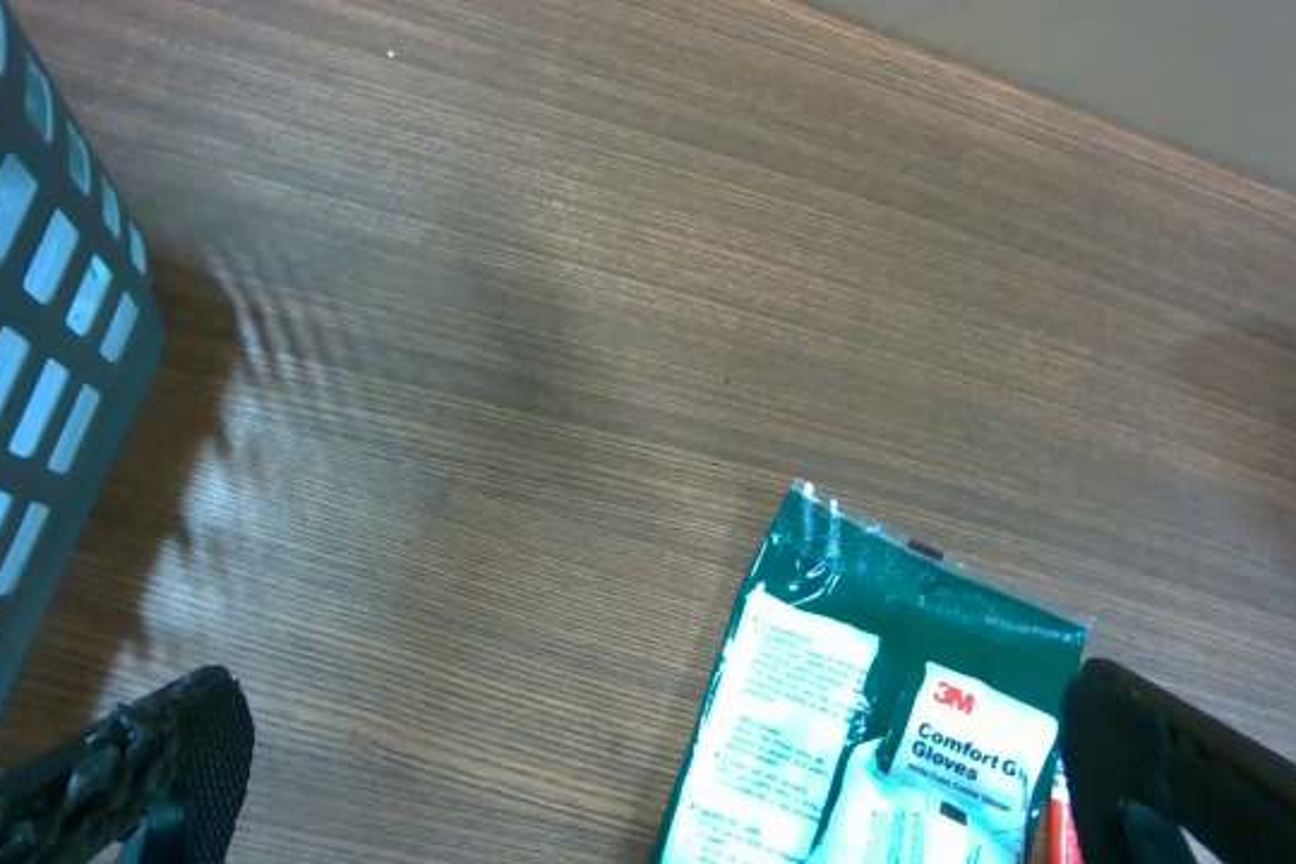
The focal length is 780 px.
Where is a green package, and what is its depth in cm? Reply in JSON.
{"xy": [872, 754], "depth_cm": 28.1}
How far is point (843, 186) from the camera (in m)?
0.367
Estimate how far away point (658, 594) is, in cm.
29.9
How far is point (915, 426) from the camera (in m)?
0.338
